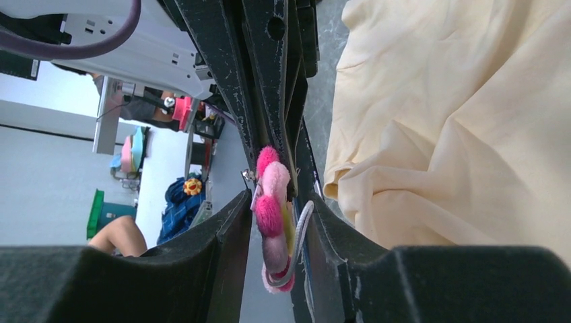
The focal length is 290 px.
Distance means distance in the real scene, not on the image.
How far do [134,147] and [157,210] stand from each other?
0.911 m

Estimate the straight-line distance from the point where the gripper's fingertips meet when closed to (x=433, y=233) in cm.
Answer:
13.3

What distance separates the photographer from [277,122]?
0.450 ft

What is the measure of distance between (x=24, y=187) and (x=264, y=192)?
3.369 metres

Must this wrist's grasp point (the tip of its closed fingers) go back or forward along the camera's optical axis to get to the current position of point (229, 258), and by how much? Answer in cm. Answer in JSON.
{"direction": "back", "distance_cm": 6.4}

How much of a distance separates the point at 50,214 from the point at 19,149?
72.5cm

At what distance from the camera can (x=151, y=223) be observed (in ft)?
7.970

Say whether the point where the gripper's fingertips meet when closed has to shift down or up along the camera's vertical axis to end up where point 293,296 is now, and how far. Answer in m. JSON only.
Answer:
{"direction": "down", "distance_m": 0.177}

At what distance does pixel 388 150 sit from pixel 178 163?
7.512 ft

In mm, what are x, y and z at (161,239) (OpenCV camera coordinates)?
(-547, 337, 1227)

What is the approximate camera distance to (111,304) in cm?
3.6

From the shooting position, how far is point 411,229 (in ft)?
0.740

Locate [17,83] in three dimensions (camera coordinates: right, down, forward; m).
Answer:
(-2.427, -0.679, 2.571)

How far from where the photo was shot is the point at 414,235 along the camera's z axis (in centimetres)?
22.8

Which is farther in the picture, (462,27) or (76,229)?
(76,229)

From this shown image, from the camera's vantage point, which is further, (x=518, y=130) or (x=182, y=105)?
(x=182, y=105)

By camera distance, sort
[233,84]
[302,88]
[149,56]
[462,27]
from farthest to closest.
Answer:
[149,56], [462,27], [302,88], [233,84]

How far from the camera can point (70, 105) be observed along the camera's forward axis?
2.728 m

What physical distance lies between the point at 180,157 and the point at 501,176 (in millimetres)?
2317

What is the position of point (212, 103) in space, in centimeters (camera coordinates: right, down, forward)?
(-13.0, -9.5, 48.5)

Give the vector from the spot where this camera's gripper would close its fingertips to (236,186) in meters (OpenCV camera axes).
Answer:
(-0.127, 0.047, 0.569)

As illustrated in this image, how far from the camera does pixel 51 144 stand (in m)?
2.807

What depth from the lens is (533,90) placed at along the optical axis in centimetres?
19.9

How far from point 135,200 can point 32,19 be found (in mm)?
2878

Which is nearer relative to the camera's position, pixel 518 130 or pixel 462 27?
pixel 518 130

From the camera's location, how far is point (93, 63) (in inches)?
15.51

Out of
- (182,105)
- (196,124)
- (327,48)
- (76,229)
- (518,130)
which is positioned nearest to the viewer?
(518,130)
